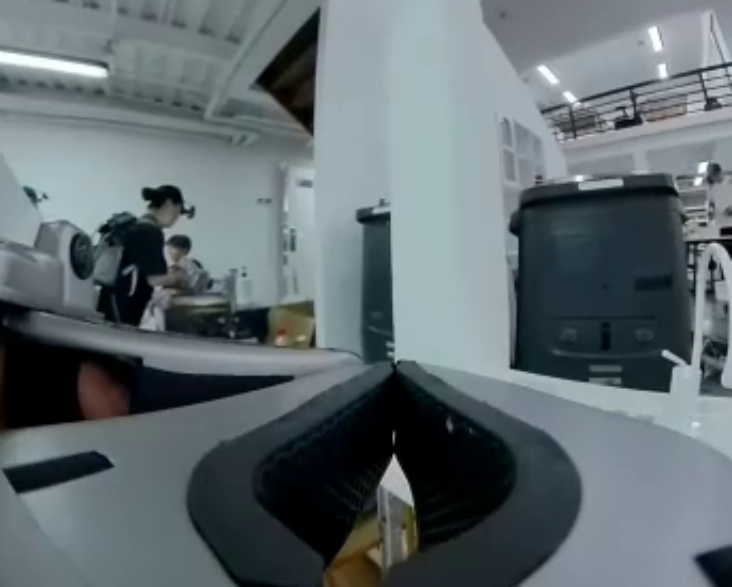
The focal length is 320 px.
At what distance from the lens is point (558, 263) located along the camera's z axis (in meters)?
0.902

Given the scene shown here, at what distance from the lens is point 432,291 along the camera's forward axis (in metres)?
0.757

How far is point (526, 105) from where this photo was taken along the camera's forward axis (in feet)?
8.220

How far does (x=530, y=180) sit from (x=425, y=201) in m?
2.183

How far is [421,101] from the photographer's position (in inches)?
27.35

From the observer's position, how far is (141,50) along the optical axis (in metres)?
2.108

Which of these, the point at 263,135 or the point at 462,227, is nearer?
the point at 462,227

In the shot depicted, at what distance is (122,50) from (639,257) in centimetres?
394.0

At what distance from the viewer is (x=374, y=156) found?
157.0 cm

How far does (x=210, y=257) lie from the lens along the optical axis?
12.254ft

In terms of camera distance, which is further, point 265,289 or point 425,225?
point 265,289

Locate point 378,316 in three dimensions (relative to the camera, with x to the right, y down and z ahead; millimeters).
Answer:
(55, 103, 1424)

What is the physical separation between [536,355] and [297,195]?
339.7 centimetres

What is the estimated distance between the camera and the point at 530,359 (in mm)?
1007

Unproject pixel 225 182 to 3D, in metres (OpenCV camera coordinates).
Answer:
(-1.795, -1.319, 3.721)

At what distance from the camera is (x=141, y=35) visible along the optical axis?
5.586 feet

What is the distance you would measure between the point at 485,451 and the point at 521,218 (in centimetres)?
107.6

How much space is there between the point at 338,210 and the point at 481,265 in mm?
937

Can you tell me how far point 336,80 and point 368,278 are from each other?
40.97 inches

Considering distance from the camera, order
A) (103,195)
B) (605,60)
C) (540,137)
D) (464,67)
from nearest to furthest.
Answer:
(464,67) < (540,137) < (103,195) < (605,60)

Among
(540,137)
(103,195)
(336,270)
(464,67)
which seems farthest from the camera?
(103,195)

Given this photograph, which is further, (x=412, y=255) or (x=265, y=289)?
(x=265, y=289)

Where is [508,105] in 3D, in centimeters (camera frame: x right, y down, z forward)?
(118.9, -150.4, 218.9)
